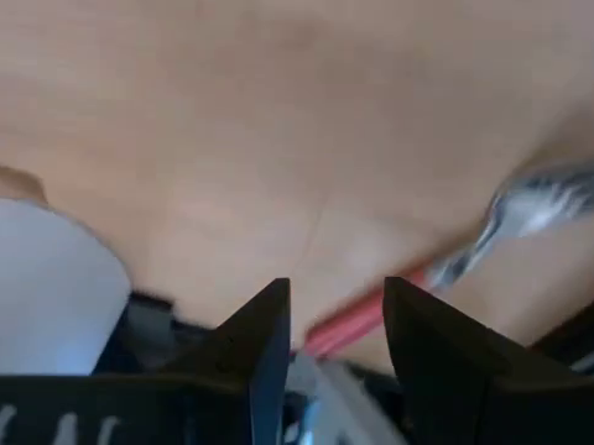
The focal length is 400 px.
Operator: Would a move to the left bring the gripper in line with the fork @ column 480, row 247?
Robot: nope
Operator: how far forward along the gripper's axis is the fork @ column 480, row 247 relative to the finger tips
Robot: Around 5.5 centimetres to go.
